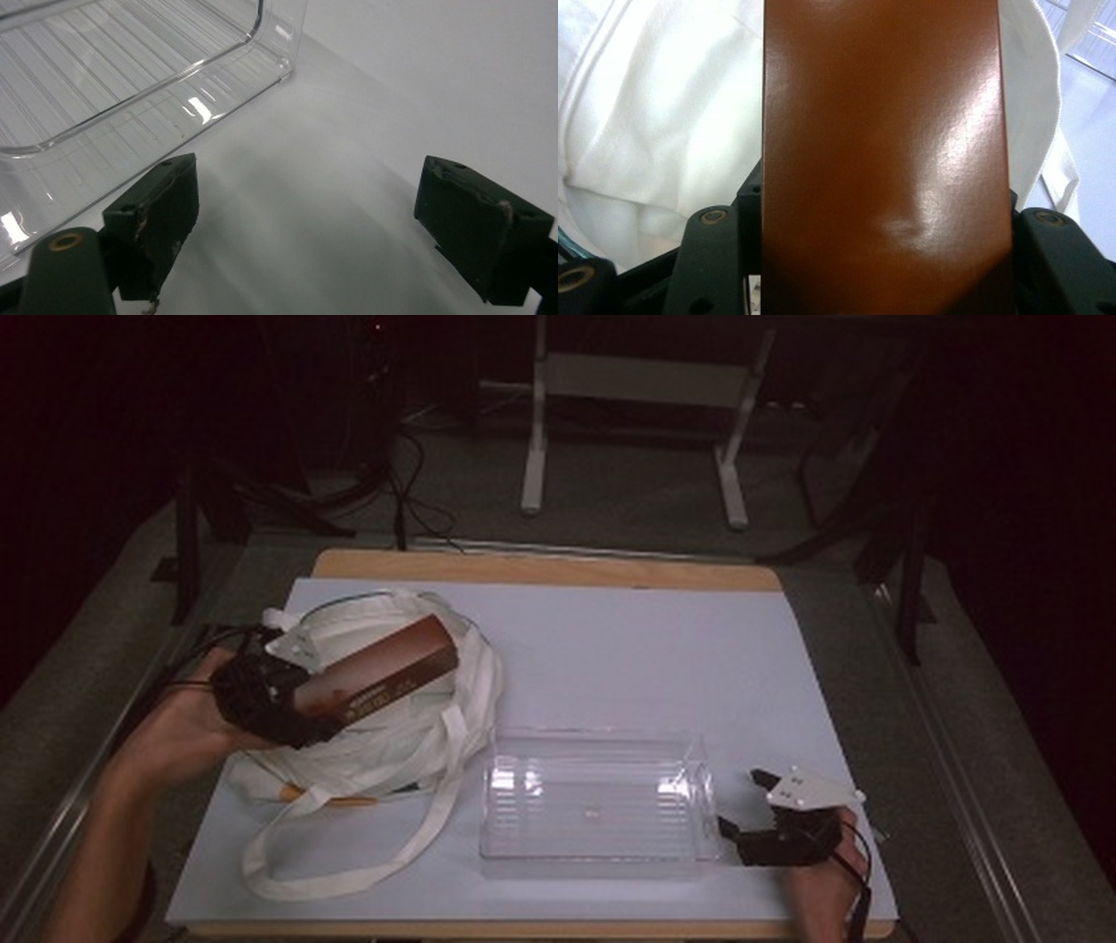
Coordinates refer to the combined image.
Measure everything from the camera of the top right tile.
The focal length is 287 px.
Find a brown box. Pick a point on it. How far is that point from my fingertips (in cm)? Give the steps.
Where the fingertips would meet: pixel (861, 176), depth ≈ 11.4 cm
Brown box: pixel (883, 151), depth ≈ 6.9 cm
Forward = object depth - fingertip depth = 6.9 - 11.4 = -4.5 cm
Right of the fingertips ≈ 0.2 cm
Down from the fingertips ≈ -0.9 cm
Distance = √(forward² + right² + down²) = √((-4.5)² + 0.2² + (-0.9)²) = 4.6 cm
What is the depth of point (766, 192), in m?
0.070
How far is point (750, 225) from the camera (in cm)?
8.0
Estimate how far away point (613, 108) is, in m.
0.168
